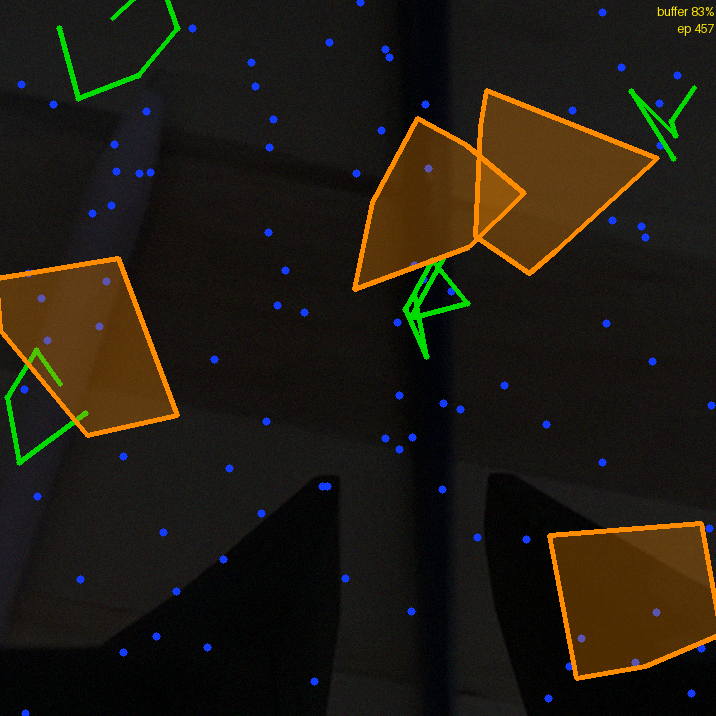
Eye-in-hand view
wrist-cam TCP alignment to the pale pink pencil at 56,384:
left by 6 cm, up by 1 cm
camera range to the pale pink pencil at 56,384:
12 cm
